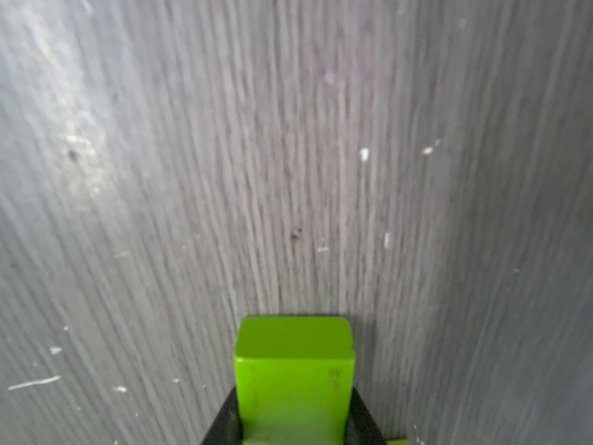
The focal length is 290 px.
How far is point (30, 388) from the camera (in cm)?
8.8
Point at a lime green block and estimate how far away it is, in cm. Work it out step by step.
Pixel: (293, 354)
Endpoints: (238, 404), (349, 404)
Span in pixels = 349 − 238 = 111 px
Real span ≈ 2.9 cm
Depth = focal length × real span ÷ span in pixels = 290 × 2.9 ÷ 111 = 7.6 cm
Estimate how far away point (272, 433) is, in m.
0.079
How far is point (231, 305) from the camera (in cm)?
7.7
